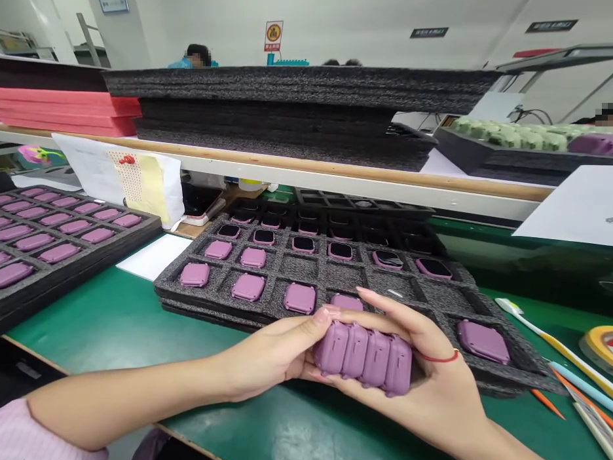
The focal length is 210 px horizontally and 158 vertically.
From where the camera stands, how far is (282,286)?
29.9 cm

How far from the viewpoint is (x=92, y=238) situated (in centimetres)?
28.2

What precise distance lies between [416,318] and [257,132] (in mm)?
313

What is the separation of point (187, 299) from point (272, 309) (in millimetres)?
110

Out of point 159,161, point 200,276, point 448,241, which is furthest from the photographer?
point 448,241

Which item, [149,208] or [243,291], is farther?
[149,208]

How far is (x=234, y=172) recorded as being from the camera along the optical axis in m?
0.311

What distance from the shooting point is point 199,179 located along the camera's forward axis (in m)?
0.606

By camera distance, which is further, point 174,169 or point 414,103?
point 174,169

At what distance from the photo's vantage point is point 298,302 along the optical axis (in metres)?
0.269

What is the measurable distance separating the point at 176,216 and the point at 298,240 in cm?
25.7

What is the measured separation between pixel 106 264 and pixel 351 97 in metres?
0.467

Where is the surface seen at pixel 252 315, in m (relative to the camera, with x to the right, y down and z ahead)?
(-0.066, 0.140, 0.246)

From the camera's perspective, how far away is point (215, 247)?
0.324 m

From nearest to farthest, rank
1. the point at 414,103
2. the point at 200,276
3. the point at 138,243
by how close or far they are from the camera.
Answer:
1. the point at 414,103
2. the point at 200,276
3. the point at 138,243

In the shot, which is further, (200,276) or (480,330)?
(480,330)

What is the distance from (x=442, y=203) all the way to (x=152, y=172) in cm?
44.1

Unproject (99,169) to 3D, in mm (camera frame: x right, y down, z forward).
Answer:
(-416, -168, 333)

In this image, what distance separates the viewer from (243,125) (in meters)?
0.279

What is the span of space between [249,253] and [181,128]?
280 millimetres

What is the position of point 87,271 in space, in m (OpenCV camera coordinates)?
(-0.355, 0.092, 0.257)

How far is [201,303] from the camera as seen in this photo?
241 millimetres

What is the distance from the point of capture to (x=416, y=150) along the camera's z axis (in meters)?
0.283
